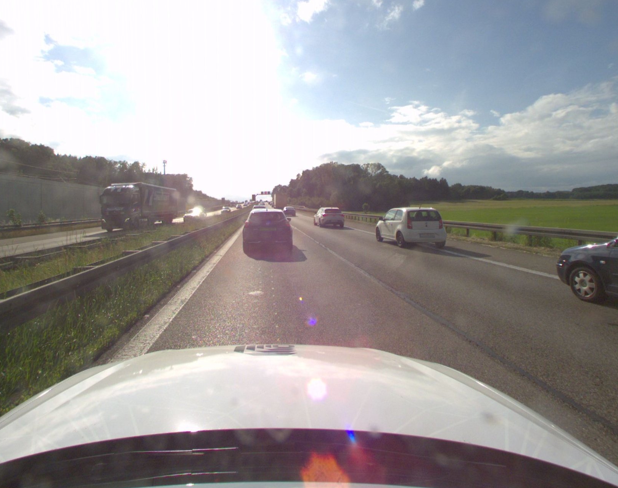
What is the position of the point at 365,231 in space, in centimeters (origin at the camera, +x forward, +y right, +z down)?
(2329, 329, -82)

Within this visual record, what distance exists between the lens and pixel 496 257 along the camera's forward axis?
451 inches

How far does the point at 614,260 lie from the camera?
6049 mm

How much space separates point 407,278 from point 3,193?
39785mm

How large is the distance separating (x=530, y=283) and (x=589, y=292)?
4.36 ft

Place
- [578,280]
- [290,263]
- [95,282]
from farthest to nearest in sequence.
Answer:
1. [290,263]
2. [578,280]
3. [95,282]

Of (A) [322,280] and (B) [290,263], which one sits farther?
(B) [290,263]

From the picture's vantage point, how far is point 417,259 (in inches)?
437

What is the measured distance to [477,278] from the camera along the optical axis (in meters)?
8.25

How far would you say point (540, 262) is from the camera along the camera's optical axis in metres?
10.5

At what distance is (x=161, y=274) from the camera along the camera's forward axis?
23.3 ft

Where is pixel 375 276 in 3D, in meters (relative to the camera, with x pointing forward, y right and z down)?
(8.33, 1.36, 0.67)

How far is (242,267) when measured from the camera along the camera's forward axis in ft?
30.9

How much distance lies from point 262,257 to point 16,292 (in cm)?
786

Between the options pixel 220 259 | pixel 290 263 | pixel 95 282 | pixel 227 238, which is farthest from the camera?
pixel 227 238

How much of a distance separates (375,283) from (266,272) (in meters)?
2.57

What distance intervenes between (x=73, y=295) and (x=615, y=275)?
24.3 ft

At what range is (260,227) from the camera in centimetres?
1238

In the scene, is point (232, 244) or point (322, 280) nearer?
point (322, 280)

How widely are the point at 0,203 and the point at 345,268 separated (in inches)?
1484

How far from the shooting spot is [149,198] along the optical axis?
32216 mm

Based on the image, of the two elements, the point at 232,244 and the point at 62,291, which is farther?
the point at 232,244

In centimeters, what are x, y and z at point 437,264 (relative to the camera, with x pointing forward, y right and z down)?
(1029, 325, 47)
